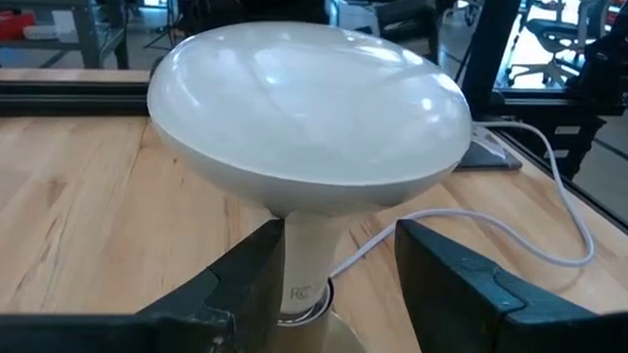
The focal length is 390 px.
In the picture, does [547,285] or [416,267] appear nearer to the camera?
[416,267]

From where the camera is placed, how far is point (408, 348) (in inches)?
9.21

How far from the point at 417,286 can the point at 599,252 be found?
32.5 cm

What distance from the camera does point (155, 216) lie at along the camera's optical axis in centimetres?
31.8

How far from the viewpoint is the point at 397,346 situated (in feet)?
0.77

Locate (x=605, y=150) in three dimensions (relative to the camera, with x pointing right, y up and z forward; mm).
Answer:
(1779, 157, 2344)

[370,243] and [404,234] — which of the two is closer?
[404,234]

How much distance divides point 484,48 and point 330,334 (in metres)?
0.45

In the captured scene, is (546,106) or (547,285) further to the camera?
(546,106)

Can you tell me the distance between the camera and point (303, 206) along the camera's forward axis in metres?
0.09

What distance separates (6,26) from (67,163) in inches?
78.81

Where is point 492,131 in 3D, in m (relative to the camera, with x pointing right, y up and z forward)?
(0.240, 0.060, 0.519)

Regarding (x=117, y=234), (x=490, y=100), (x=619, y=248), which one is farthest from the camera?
(x=490, y=100)

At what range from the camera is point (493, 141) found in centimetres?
48.0

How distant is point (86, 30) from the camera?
166.3 cm

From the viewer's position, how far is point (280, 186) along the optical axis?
0.09m

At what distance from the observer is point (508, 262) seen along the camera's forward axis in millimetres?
307

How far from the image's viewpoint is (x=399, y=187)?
8.8cm

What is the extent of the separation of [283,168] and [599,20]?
12.770ft

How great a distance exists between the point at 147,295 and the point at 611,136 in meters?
3.12

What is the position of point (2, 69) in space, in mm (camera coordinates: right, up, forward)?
(-450, 154, 545)

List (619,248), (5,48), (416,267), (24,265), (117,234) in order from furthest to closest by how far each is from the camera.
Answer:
(5,48), (619,248), (117,234), (24,265), (416,267)

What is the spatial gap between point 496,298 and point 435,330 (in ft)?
0.07
